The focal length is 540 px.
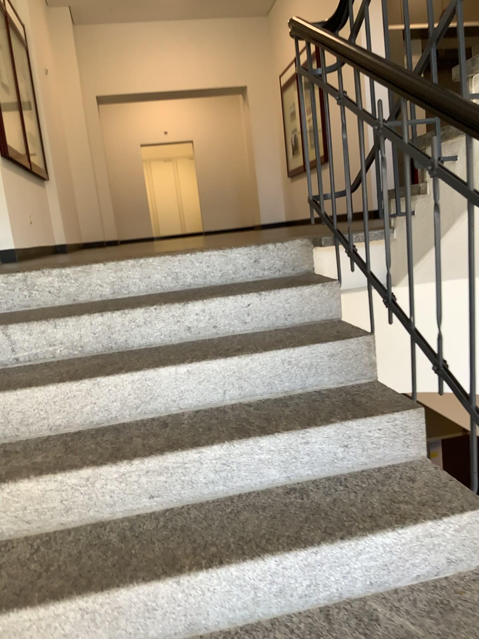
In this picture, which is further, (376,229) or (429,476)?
(376,229)

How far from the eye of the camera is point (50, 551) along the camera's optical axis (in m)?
1.30

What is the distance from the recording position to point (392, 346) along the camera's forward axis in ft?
8.03

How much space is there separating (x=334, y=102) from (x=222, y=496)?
148 centimetres

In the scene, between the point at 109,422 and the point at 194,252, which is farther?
the point at 194,252

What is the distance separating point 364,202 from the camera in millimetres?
1906

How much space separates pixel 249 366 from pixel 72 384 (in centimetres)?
56

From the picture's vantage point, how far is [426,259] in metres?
1.77

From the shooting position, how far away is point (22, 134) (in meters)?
4.41

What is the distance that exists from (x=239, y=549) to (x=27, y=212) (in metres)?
3.98

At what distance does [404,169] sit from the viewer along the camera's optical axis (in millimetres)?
1598

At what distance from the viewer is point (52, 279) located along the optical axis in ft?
7.23

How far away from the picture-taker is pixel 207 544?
1.27m

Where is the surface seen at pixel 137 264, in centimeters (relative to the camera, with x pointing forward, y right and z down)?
(228, -43, -20)

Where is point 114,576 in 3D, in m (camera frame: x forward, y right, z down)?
(1.18, -0.27, 0.58)

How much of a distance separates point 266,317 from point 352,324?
446mm

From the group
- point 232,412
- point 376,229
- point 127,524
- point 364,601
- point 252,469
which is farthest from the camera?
point 376,229

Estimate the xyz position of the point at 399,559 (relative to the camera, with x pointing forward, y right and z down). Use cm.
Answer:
(127, 38, 58)

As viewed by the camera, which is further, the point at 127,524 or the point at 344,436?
the point at 344,436

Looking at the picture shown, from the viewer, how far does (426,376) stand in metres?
2.27

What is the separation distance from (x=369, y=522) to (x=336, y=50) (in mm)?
1446

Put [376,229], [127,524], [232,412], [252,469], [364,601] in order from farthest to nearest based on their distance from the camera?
1. [376,229]
2. [232,412]
3. [252,469]
4. [127,524]
5. [364,601]

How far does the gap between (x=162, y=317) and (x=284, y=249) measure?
2.23 feet
